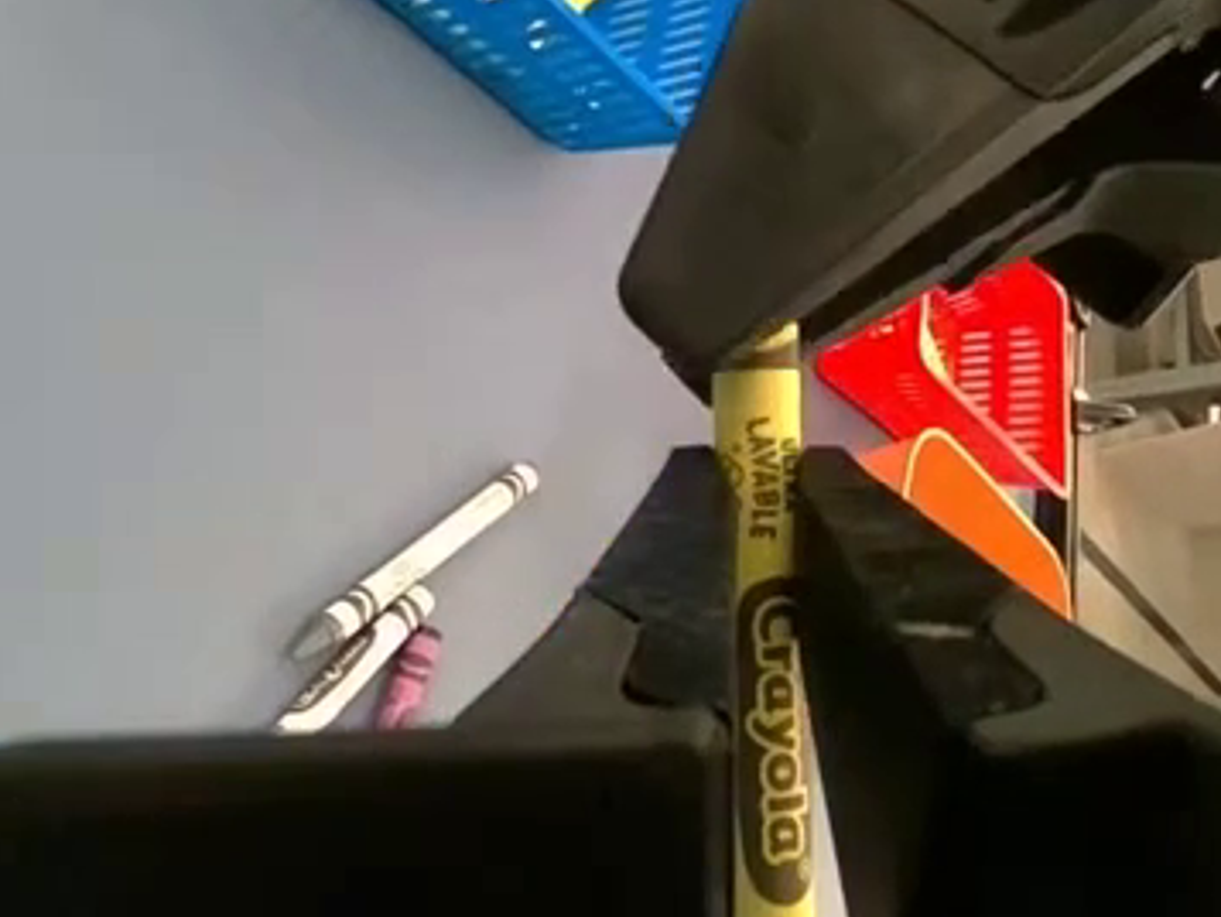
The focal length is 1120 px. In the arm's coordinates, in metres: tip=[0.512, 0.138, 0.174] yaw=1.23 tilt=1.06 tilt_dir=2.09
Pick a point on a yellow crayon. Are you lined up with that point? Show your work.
Yellow crayon: pixel (764, 648)
Spot straight below the gripper: (17, 627)
Gap right in the picture: about -0.006 m (measured in the arm's xy plane; from this camera angle, the point appears right of the landing spot)
Gap up in the picture: about -0.014 m
Picture right, in the arm's axes = (cos(yaw), sin(yaw)) = (cos(1.23), sin(1.23)) = (0.334, 0.942)
Picture up, in the arm's axes = (-sin(yaw), cos(yaw)) = (-0.942, 0.334)
Move = gap right * picture right + gap up * picture up = -0.006 * (0.334, 0.942) + (-0.014) * (-0.942, 0.334) = (0.011, -0.010) m
Goal = tip + move = (0.512, 0.138) + (0.011, -0.010) = (0.523, 0.128) m
Length of the move = sqrt(0.011^2 + (-0.010)^2) = 0.015 m
Lined up (within 0.02 m)? 0.015 < 0.02, so yes
